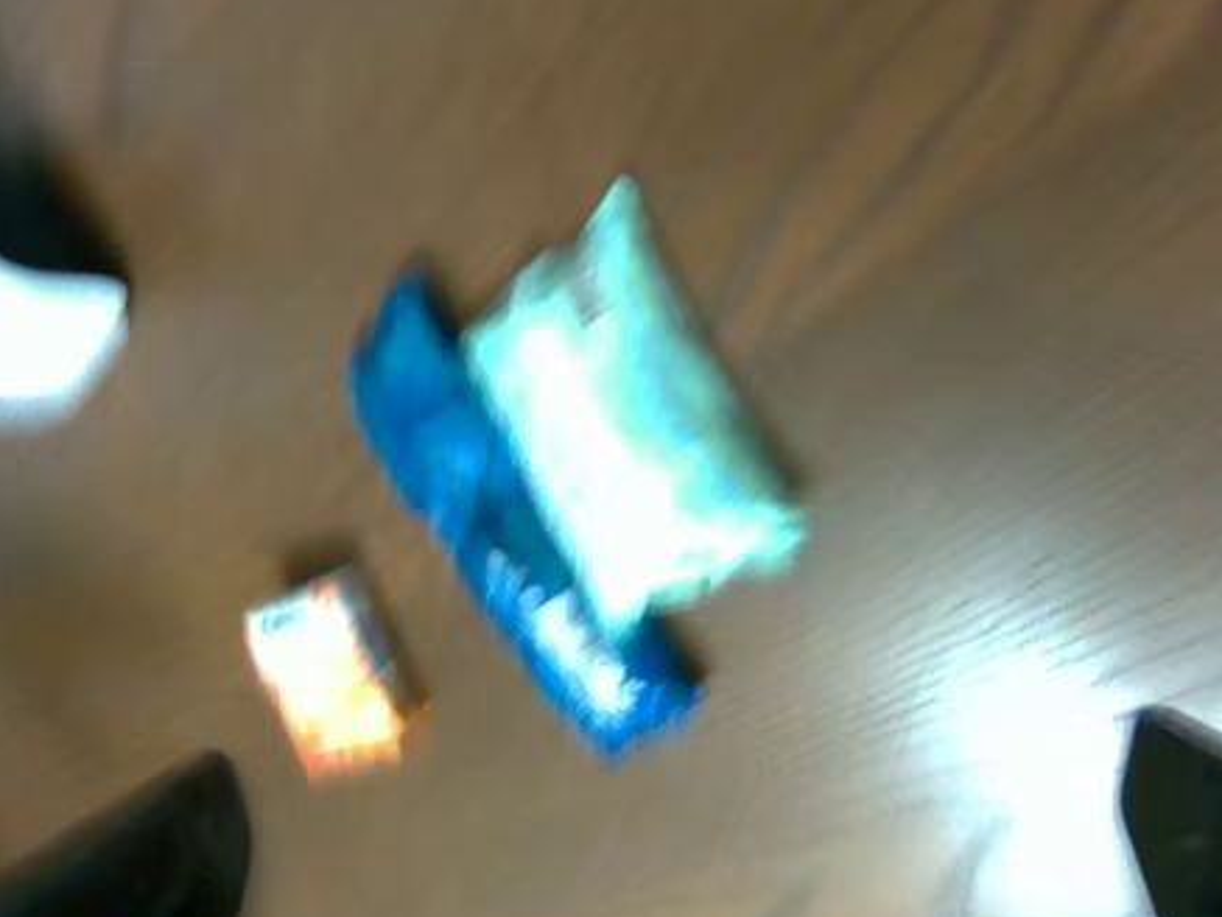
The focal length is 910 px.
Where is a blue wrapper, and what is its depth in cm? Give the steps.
Location: (613, 680)
Edges: (372, 332), (651, 734)
Size in pixels = sqrt((651 - 372)^2 + (734 - 332)^2) = 489 px
Real size ≈ 18.0 cm
Distance = focal length * real size / size in pixels = 910 * 18.0 / 489 = 33.5 cm
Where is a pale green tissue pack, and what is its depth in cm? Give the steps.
Location: (655, 485)
Edges: (543, 256), (710, 588)
Size in pixels = sqrt((710 - 543)^2 + (588 - 256)^2) = 372 px
Real size ≈ 12.9 cm
Distance = focal length * real size / size in pixels = 910 * 12.9 / 372 = 31.6 cm
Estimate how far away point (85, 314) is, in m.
0.398
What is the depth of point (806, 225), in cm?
28.4
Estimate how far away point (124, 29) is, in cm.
37.2
